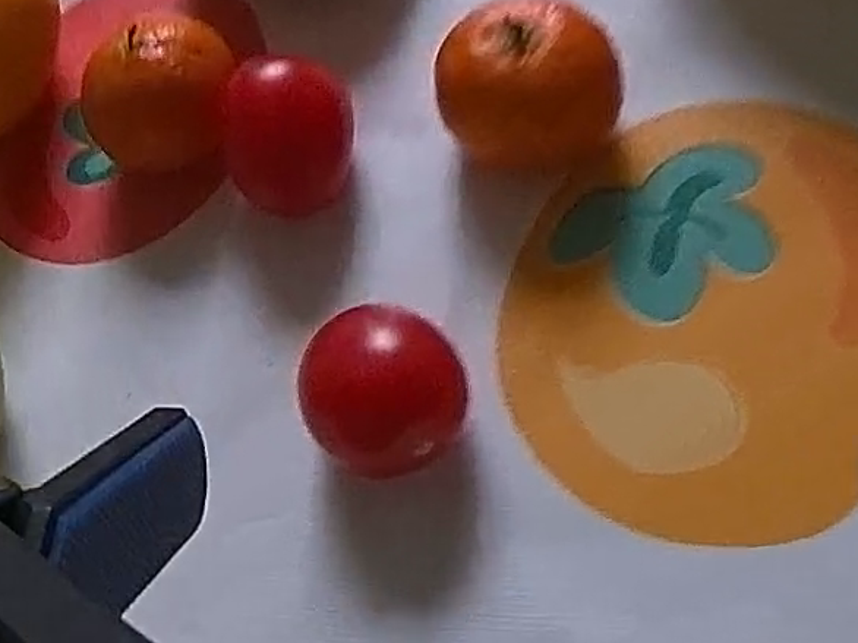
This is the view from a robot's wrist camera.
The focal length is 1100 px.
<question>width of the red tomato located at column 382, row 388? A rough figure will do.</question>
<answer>3 cm</answer>
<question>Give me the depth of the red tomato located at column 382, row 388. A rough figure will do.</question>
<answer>19 cm</answer>
